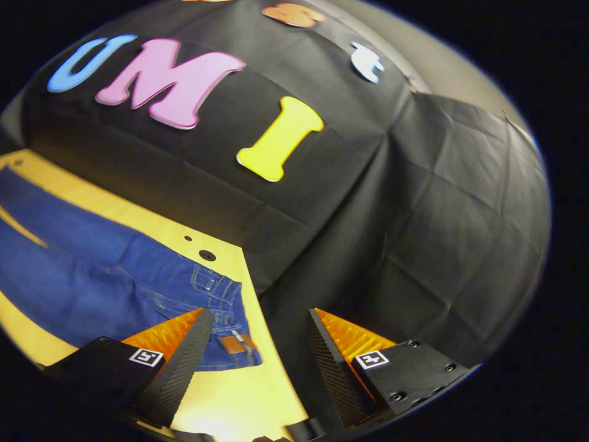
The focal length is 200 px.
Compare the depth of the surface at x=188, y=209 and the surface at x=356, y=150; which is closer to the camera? The surface at x=188, y=209
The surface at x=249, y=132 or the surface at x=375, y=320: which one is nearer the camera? The surface at x=249, y=132
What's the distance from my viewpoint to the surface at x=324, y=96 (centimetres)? 51.2 centimeters
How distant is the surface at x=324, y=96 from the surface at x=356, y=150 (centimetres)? 25.7 centimeters
